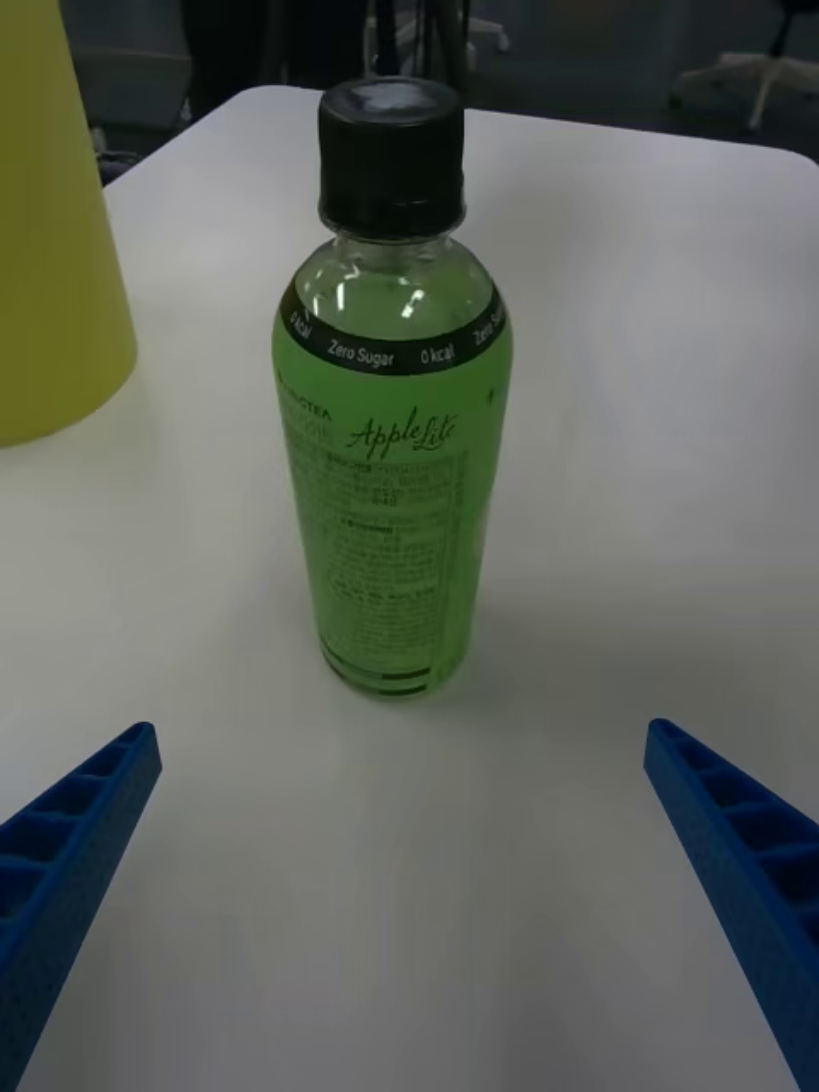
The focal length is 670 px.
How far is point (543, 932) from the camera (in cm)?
21.8
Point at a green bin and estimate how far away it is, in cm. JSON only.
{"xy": [53, 241], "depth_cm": 32.0}
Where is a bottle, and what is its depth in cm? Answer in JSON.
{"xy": [391, 408], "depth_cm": 15.5}
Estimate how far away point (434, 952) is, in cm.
21.3
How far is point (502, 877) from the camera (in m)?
0.23
